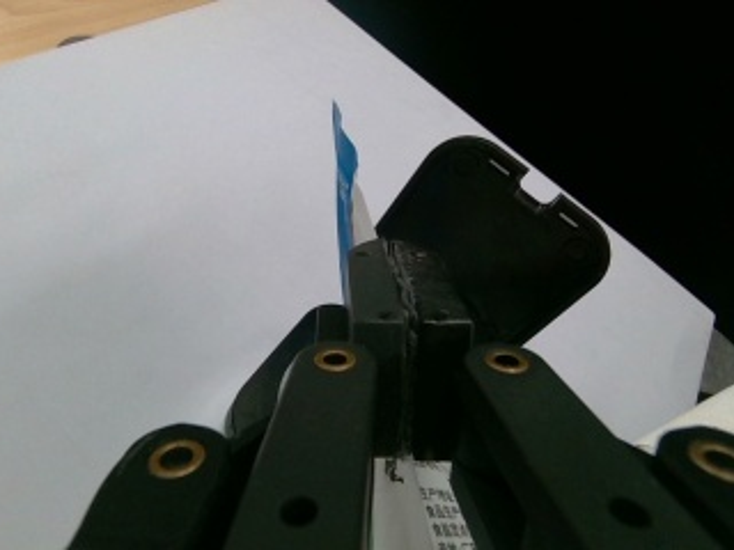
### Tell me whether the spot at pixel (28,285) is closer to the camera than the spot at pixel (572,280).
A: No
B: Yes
A: No

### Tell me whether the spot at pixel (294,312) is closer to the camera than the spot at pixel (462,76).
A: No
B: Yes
B: Yes

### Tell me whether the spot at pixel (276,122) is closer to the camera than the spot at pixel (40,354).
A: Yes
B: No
B: No

